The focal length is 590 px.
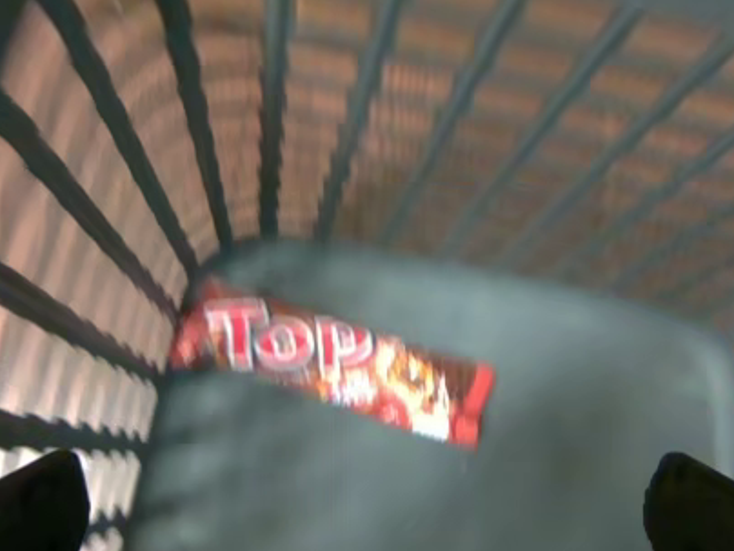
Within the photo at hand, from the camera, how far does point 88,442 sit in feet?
0.745

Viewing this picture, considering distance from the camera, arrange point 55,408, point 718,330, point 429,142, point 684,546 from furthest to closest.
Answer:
point 718,330 > point 429,142 > point 55,408 > point 684,546

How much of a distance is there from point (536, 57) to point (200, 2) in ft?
0.386

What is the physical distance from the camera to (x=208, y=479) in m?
0.316

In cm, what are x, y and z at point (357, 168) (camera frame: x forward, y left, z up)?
(28.4, 0.5, 5.1)

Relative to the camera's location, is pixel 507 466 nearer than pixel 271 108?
No

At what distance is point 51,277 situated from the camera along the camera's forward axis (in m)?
0.180

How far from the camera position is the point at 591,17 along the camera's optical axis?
7.54 inches

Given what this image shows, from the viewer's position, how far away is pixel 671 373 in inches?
15.37

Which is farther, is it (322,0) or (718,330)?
(718,330)

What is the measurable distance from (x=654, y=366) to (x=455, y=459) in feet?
0.503

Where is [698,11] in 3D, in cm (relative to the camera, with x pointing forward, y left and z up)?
(18.5, -10.4, 8.3)

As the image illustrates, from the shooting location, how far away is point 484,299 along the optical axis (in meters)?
0.380

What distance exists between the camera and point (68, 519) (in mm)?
95

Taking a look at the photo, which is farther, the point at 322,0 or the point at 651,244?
the point at 651,244

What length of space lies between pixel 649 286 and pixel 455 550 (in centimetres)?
19.2

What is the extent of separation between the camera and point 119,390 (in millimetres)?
252

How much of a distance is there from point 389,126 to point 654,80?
0.103 m

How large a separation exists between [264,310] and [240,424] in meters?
0.065

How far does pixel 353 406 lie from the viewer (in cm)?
34.1

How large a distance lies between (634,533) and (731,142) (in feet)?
0.778

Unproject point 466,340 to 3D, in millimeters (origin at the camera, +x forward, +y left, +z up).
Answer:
(368, -61, -41)

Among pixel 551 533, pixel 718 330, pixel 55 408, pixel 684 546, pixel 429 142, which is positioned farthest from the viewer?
pixel 718 330
